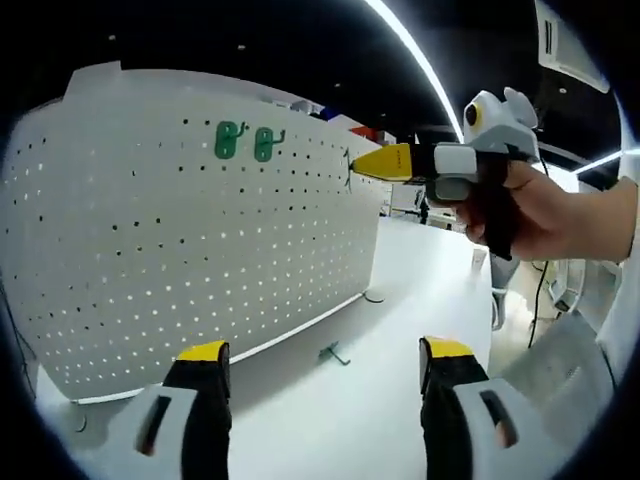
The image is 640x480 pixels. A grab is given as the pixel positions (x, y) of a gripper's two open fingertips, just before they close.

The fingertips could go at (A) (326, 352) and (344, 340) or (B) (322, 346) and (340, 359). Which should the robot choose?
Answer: B

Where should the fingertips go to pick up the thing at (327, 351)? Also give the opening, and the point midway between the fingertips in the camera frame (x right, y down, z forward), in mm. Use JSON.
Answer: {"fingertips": [[311, 346], [348, 354]], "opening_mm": 66, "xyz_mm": [13, 181, 328]}

